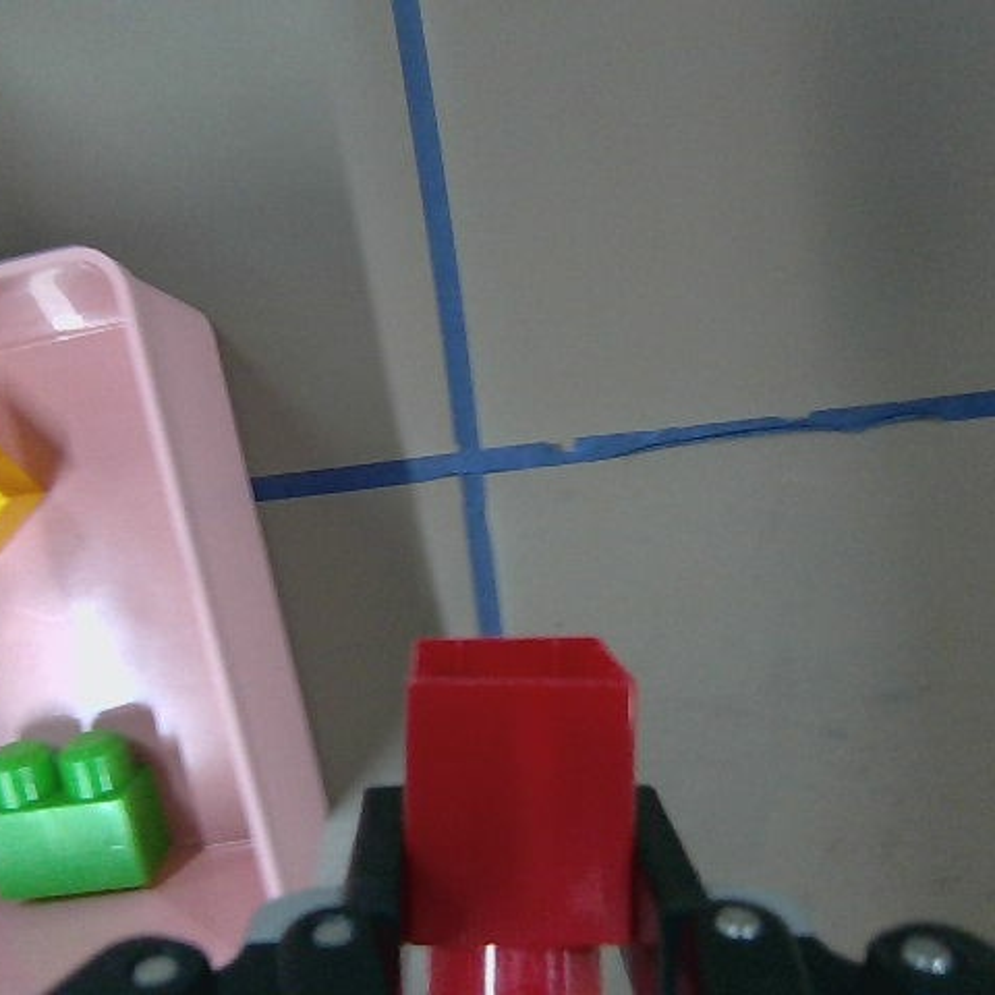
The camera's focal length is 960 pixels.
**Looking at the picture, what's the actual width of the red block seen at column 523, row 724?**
Approximately 3 centimeters.

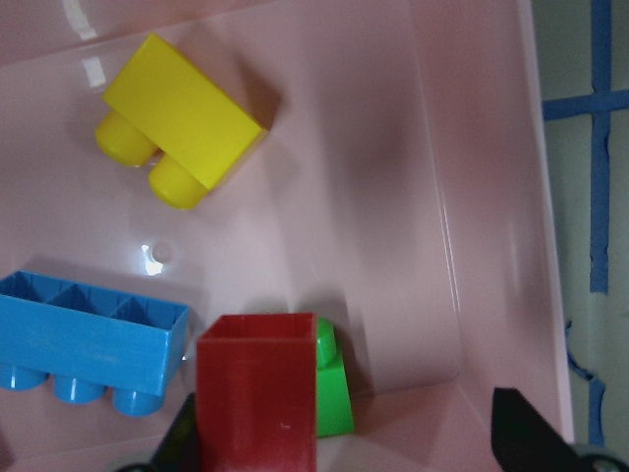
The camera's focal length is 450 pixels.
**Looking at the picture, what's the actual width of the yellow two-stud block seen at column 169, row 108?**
Approximately 6 centimeters.

